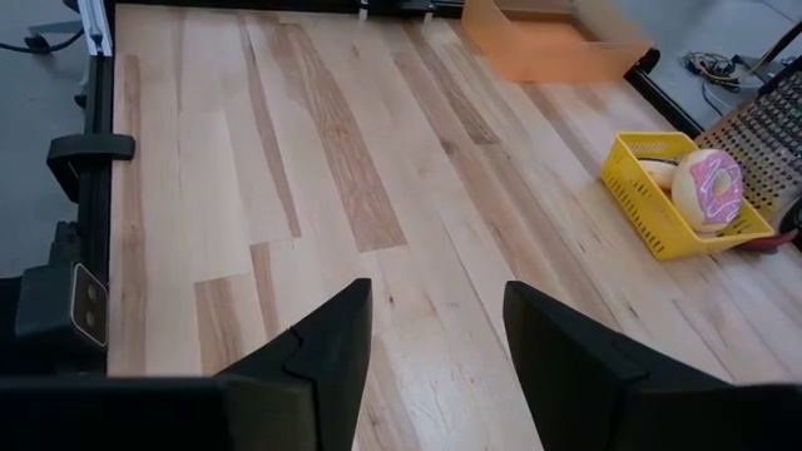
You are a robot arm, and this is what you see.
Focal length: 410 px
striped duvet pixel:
not in this picture
